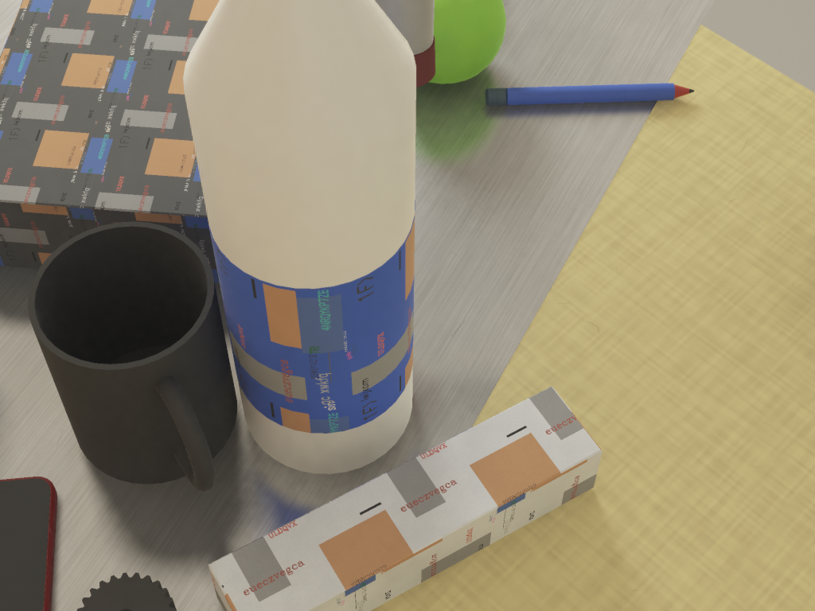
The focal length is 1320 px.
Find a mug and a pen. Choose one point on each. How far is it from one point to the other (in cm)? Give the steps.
Mug: at (130, 319), depth: about 67.6 cm
Pen: at (584, 94), depth: about 80.4 cm
Difference in the image plane: about 28.5 cm
Depth difference = 80.4 - 67.6 = 12.8 cm
Straight-line distance = sqrt(difference in the image plane^2 + depth difference^2) = sqrt(28.5^2 + 12.8^2) = 31.2 cm
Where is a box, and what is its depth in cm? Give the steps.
Pixel: (417, 515)
Opposite edges: (383, 473), (435, 573)
Size in the image = sqrt((435 - 383)^2 + (573 - 473)^2) = 113 px
Physical size: about 5.4 cm
Depth = focal length * physical size / size in the image = 1320 * 5.4 / 113 = 63.1 cm
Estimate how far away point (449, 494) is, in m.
0.610
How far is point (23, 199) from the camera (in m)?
0.689
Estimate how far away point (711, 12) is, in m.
2.254
